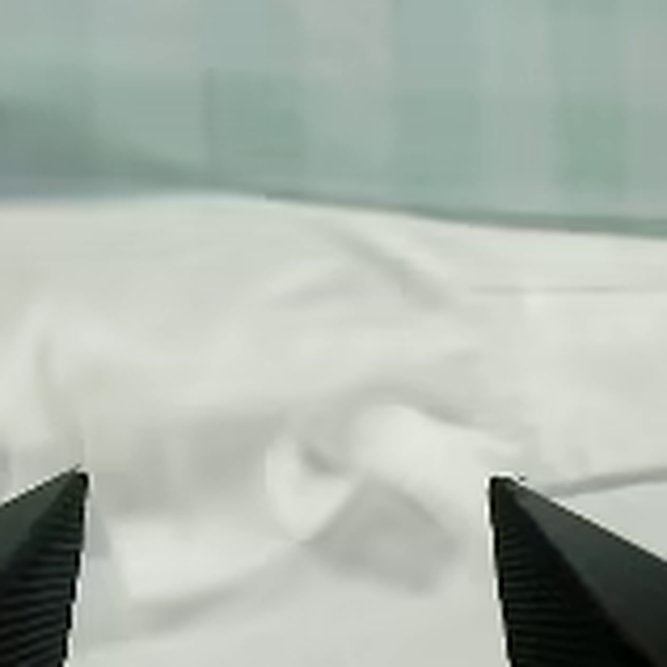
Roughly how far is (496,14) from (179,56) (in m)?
0.14

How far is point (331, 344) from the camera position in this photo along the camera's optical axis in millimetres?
363

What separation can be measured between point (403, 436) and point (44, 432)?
5.19 inches

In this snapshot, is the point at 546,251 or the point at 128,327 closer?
the point at 128,327

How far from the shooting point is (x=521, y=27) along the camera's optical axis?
41.2cm

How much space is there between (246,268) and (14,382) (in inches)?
3.48

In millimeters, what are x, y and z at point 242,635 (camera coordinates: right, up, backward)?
(-31, -104, -346)

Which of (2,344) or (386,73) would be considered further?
(386,73)

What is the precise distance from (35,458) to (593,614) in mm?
252

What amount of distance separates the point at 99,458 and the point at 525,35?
23.9 cm

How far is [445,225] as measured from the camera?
0.39 metres

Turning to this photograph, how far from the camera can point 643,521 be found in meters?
0.43

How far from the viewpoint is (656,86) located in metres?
0.45

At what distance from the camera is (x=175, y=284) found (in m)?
0.34

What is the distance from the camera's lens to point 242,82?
355 millimetres

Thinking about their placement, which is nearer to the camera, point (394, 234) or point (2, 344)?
point (2, 344)

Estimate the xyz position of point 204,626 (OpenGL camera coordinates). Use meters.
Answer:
(-0.043, -0.099, -0.339)

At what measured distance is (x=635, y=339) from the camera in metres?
0.43

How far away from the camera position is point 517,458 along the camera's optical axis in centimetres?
40.2

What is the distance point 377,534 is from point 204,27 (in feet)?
0.62

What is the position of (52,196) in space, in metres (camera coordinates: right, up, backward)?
(-0.090, 0.044, -0.323)
